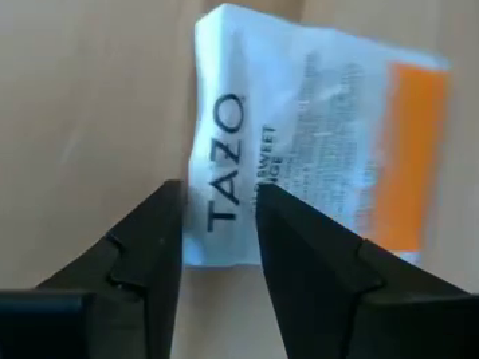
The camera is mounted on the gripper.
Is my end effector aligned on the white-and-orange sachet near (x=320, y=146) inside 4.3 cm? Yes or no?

Yes

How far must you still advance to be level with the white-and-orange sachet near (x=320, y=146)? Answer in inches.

Roughly 0.4 in

